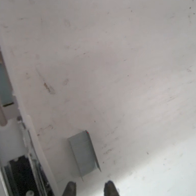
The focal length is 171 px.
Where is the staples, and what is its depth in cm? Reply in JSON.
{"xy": [84, 154], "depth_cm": 11.0}
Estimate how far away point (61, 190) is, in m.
0.108
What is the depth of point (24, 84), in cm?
9.7
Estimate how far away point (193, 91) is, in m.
0.131
